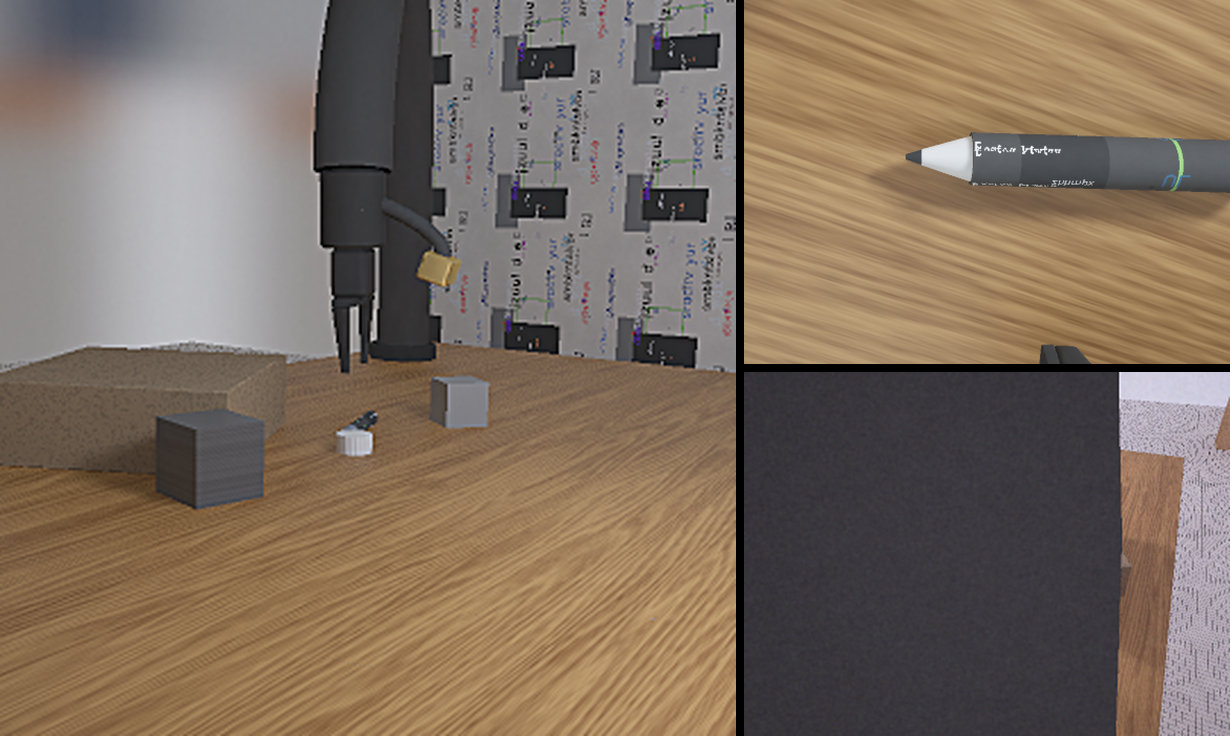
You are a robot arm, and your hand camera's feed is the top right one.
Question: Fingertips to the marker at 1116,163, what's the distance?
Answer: About 0.069 m

